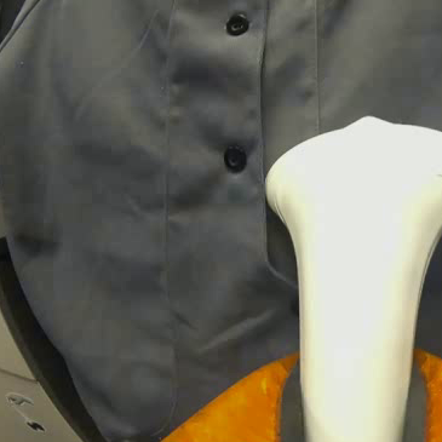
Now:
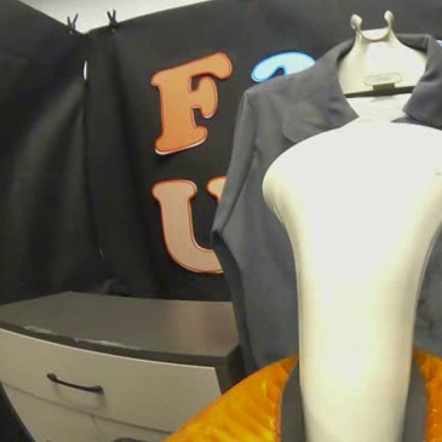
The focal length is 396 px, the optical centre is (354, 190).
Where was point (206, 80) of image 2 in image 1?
out of view
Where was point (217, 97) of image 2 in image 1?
out of view
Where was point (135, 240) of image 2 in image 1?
hidden
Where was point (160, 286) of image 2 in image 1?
hidden
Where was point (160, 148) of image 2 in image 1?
hidden
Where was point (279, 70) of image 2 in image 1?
out of view
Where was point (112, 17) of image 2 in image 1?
out of view
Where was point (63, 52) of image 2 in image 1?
out of view
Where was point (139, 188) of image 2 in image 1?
hidden
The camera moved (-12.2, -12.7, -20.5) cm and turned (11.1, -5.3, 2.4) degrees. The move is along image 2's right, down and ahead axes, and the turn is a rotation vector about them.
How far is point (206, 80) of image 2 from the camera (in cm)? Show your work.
In image 1: out of view, so can't triangulate
Depth by eye ≈ 116.8 cm
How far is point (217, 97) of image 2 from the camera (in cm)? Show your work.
In image 1: out of view, so can't triangulate
Depth by eye ≈ 116.4 cm
